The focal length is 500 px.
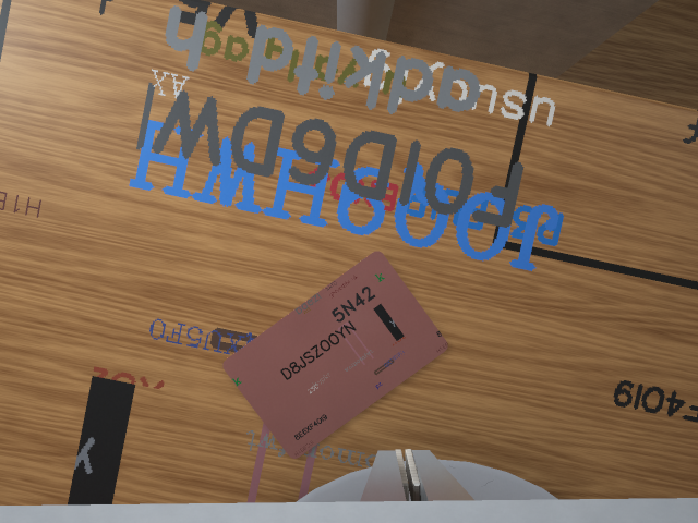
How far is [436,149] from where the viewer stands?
216 millimetres

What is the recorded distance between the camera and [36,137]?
0.699 feet

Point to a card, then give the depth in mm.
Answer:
(335, 354), 218 mm

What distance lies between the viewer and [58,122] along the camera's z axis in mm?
213

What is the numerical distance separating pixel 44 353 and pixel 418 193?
17.7cm

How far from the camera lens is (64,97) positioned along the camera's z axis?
0.21m

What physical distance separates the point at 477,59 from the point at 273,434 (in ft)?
2.49

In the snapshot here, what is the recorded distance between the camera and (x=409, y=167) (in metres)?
0.22

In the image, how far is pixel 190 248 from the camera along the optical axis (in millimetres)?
216

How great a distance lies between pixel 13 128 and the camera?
0.698ft

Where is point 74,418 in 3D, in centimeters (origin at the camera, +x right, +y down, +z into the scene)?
(-12.0, 6.9, 21.8)

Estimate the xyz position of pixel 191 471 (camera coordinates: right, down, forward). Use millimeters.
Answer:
(-70, 93, 220)

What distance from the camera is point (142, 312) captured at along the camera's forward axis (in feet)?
0.71

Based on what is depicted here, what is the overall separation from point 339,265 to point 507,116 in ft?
0.32

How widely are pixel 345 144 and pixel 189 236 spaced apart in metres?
0.08
